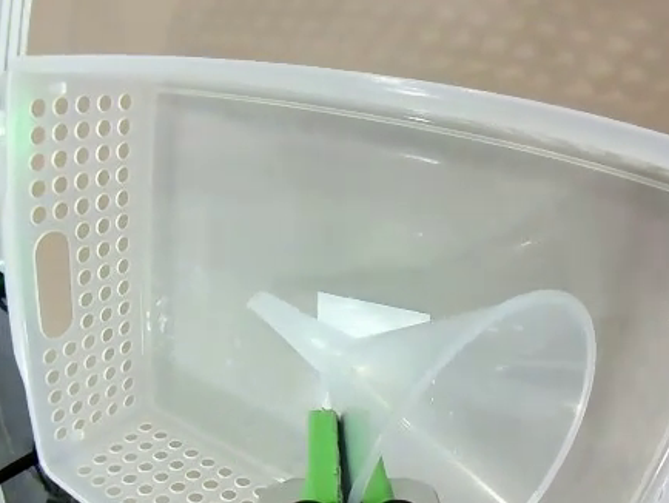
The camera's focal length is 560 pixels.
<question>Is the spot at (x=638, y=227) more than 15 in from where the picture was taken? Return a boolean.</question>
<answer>false</answer>
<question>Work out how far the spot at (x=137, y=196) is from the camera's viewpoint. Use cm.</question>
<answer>27.3 cm</answer>
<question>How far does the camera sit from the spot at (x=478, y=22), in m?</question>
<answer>0.181 m</answer>
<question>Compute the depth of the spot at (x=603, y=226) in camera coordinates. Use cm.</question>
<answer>17.5 cm</answer>
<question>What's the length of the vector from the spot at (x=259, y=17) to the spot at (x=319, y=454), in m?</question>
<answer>0.179 m</answer>
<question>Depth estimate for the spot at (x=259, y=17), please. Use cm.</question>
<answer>22.3 cm</answer>
